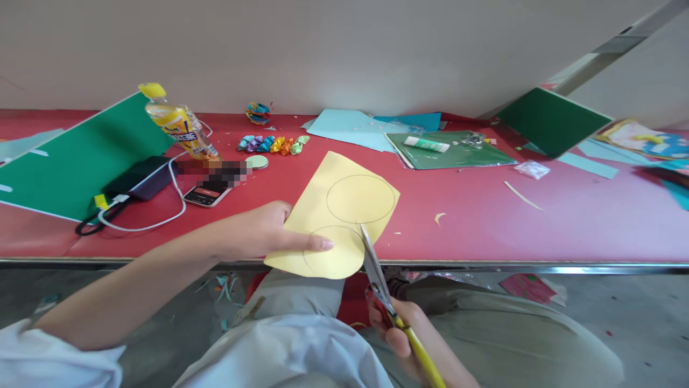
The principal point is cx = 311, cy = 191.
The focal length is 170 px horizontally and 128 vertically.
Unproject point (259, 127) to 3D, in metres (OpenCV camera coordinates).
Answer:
(-0.173, -0.286, 0.570)

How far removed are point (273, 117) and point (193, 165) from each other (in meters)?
0.35

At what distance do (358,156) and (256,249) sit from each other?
0.43 meters

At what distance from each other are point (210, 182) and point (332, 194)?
40.9 cm

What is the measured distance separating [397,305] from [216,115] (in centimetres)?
81.1

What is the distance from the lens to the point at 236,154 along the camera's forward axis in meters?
0.47

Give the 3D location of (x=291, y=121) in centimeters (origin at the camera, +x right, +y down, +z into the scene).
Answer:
(-6.8, -33.1, 60.1)

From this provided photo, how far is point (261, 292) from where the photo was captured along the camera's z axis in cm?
39.0

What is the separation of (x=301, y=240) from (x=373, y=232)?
74 millimetres

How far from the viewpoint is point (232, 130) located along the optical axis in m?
0.55

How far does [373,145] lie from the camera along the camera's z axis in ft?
1.67

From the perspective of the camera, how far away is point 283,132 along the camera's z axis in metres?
0.55

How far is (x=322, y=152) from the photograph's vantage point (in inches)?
19.54

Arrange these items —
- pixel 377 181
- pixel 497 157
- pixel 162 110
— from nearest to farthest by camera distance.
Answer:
pixel 377 181 < pixel 162 110 < pixel 497 157

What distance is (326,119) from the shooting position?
1.872ft

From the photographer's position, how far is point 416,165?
1.479 feet

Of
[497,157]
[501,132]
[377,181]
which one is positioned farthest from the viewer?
[501,132]

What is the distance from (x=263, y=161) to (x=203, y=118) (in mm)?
391

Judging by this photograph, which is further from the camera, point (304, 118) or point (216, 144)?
point (304, 118)

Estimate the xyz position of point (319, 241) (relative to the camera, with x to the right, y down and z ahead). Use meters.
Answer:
(0.007, 0.059, 0.153)

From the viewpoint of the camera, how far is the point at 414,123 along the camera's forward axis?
584 millimetres

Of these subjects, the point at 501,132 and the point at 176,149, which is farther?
the point at 501,132
